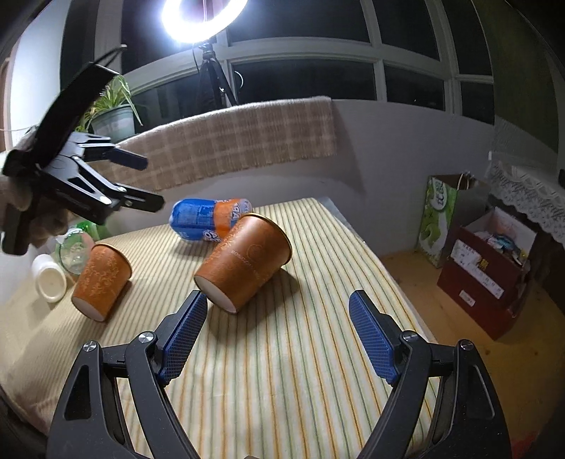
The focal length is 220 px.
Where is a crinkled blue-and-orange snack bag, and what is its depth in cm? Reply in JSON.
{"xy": [208, 219], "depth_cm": 28.0}
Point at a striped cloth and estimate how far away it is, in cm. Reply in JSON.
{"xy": [283, 370], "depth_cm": 14.4}
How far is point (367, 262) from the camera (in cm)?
23.5
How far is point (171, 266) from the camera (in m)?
0.28
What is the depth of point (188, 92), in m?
0.94
